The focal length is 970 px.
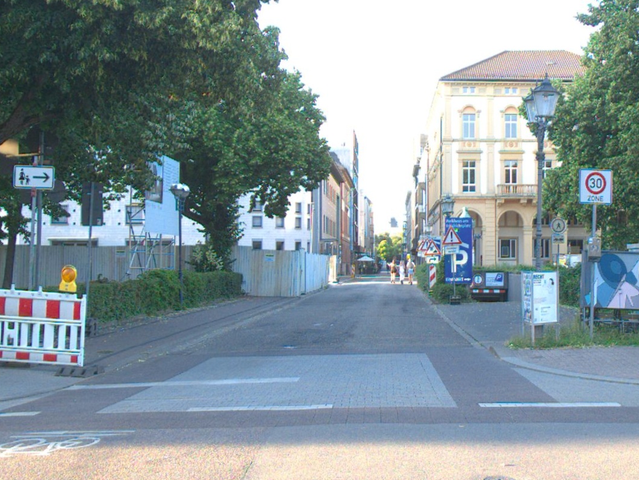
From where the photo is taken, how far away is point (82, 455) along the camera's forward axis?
7627 millimetres

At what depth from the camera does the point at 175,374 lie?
46.8ft

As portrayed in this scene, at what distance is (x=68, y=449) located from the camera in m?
7.89

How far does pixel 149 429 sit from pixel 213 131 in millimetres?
29751

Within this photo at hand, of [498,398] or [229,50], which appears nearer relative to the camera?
[498,398]

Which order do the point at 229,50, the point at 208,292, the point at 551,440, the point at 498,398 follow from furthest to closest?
the point at 208,292 > the point at 229,50 > the point at 498,398 > the point at 551,440

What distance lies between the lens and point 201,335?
21608mm

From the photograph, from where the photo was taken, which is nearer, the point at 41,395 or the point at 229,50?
the point at 41,395

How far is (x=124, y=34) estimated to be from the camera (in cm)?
1623

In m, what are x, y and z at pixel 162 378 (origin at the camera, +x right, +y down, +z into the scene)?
(-2.16, 1.83, 13.81)

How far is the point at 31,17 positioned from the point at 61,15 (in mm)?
434

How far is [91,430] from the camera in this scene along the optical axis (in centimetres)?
901

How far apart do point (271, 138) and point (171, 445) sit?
32.0 m

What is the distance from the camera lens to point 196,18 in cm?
1465

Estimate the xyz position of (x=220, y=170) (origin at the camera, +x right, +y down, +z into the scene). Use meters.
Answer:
(-3.81, -2.56, 38.24)

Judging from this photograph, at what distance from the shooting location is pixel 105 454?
24.9 ft

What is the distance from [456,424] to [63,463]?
3337 millimetres

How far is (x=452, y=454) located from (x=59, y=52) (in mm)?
11330

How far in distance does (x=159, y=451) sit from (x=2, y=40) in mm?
11999

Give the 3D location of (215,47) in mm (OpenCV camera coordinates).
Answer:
(-1554, -2767, 14995)

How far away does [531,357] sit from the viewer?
15.1m

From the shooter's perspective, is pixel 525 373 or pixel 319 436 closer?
pixel 319 436

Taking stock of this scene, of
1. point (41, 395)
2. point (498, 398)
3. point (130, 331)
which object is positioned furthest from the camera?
point (130, 331)
